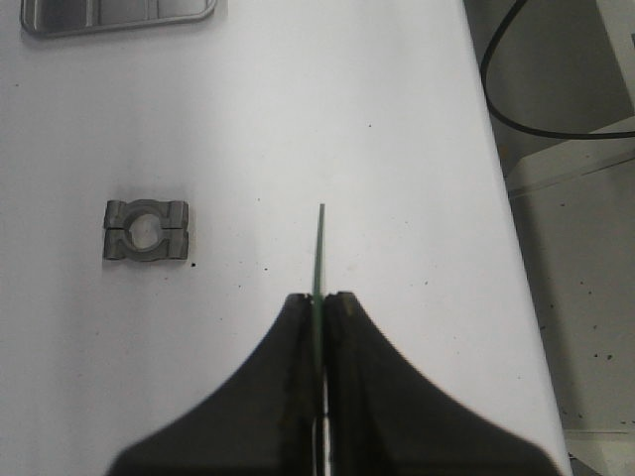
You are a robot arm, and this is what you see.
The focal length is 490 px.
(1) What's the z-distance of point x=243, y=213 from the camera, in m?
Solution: 0.336
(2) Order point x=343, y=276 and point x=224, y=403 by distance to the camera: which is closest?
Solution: point x=224, y=403
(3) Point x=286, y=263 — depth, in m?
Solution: 0.326
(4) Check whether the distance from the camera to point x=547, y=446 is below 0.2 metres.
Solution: No
